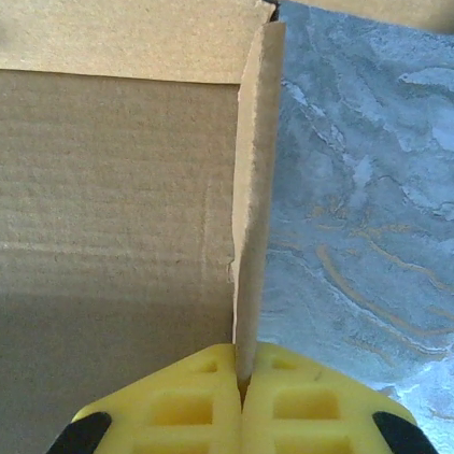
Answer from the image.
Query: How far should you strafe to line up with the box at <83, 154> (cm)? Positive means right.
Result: -4.5
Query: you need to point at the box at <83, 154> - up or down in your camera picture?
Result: up
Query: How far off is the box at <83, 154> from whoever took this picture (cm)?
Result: 12.1
